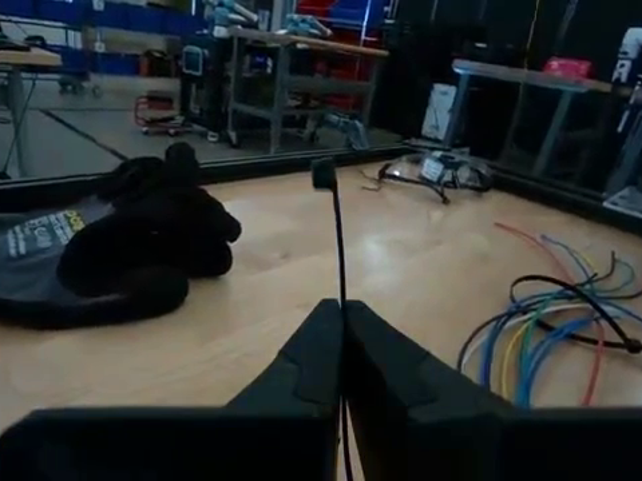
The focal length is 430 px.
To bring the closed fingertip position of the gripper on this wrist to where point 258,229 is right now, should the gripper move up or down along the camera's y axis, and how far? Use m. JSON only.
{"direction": "up", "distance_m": 0.029}

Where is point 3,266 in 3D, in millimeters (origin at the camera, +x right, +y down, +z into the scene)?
(-166, 14, 218)

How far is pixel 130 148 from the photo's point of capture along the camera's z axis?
3.143 meters

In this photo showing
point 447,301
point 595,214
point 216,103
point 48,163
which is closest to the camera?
point 447,301

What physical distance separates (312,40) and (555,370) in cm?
350.7

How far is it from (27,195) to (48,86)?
15.175 feet

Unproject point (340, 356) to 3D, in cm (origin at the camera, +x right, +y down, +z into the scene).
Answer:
(0.3, 2.0, 7.5)

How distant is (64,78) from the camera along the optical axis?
4107 mm

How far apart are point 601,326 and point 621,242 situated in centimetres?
23.8

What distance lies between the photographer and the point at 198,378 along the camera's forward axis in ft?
0.648

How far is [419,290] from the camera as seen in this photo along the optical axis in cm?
31.2

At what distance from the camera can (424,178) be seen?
56.7cm

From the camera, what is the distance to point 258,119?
12.332 feet

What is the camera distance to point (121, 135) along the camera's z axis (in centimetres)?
343.4

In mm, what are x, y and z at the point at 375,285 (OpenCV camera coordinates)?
(38, 32, 307)

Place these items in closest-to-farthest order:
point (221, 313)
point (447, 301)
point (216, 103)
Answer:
point (221, 313), point (447, 301), point (216, 103)

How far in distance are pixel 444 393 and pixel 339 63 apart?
3969mm

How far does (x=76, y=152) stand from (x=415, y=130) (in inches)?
107.31

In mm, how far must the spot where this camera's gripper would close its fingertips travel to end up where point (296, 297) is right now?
167

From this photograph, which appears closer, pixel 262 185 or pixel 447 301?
pixel 447 301

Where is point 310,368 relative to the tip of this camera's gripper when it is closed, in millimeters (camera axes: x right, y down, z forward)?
(-7, 1, -40)

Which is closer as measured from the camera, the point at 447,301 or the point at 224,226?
the point at 224,226

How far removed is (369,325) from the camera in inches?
3.48

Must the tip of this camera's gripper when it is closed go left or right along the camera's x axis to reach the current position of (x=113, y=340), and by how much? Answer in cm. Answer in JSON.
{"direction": "left", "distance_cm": 10.9}

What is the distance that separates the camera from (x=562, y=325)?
0.296m

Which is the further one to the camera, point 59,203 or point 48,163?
point 48,163

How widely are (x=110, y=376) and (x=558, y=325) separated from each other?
276mm
